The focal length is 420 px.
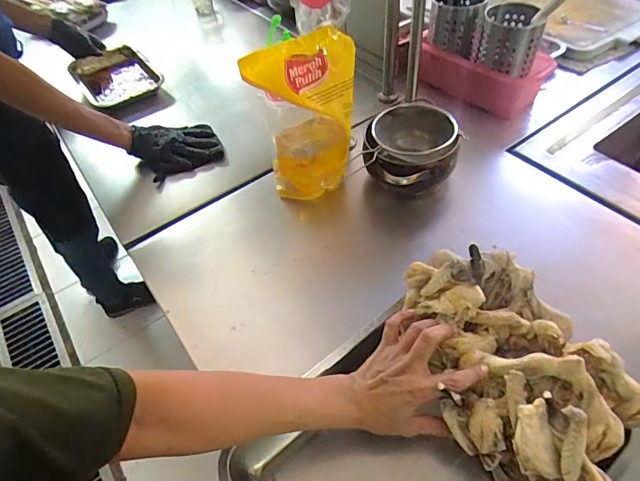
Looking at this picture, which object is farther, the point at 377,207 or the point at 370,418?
the point at 377,207

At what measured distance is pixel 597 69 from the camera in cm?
107.8

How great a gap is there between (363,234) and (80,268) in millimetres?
1356

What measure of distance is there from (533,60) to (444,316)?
68.2cm

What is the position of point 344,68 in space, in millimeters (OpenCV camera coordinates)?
(40, -286, 703)

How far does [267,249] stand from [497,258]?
388mm

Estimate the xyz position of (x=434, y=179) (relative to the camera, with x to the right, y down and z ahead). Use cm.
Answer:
(20.4, -10.8, 75.1)

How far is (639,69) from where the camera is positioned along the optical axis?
1078 mm

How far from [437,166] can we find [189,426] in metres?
0.551

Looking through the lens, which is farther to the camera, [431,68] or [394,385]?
[431,68]

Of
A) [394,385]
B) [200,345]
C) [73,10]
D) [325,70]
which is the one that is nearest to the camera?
[394,385]

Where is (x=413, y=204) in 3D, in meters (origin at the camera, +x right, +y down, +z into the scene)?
(0.174, -0.067, 0.788)

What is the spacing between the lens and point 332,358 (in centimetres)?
53.1

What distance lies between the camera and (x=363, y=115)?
39.01 inches

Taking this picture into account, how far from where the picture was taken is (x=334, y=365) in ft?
1.726

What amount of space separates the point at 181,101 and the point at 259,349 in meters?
0.784

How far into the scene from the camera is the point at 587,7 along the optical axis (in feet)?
3.988

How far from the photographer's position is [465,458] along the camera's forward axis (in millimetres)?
514

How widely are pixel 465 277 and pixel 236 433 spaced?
0.308 meters

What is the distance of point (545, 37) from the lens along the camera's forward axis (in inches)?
43.92

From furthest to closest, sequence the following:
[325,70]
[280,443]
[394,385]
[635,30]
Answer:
[635,30], [325,70], [280,443], [394,385]

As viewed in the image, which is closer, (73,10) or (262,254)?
(262,254)

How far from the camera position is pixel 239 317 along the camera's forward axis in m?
0.653
